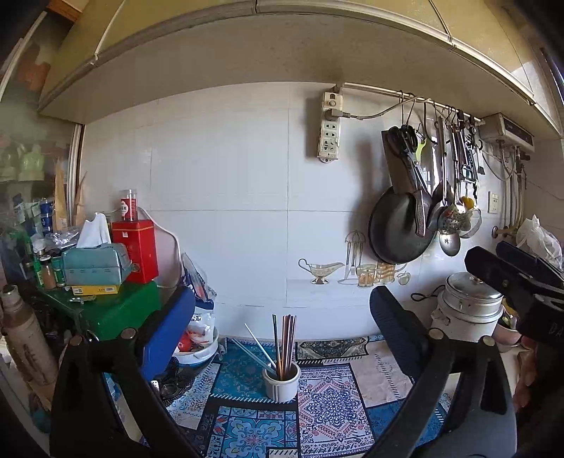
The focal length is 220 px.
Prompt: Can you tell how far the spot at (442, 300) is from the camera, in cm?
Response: 51.6 centimeters.

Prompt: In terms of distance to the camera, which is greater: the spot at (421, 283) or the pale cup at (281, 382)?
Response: The spot at (421, 283).

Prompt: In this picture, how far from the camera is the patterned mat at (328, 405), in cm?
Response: 40.1 centimeters.

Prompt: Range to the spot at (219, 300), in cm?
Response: 63.8 centimeters.

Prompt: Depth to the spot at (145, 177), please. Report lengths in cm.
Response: 59.5 centimeters.

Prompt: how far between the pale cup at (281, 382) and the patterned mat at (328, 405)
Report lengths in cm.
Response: 15.1 centimeters.

